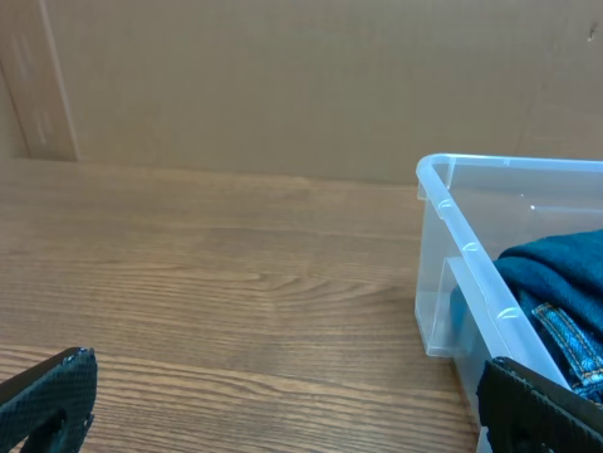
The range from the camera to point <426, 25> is 51.5 centimeters.
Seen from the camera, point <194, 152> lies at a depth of 62.1 centimeters.
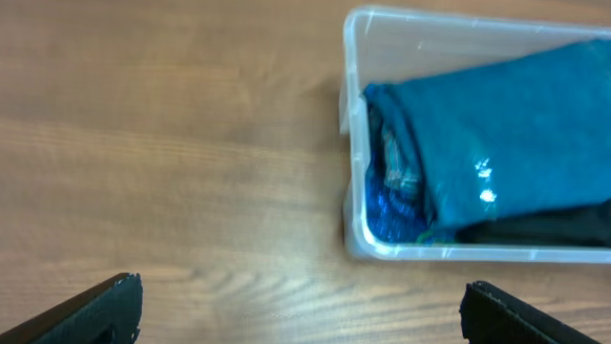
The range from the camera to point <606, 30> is 40.6 centimeters.
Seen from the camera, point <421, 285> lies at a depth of 40.5 centimeters.
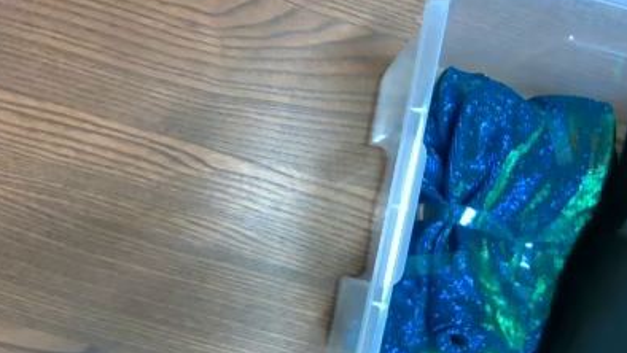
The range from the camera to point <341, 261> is 39.6 centimeters.
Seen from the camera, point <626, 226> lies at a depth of 34.9 centimeters.
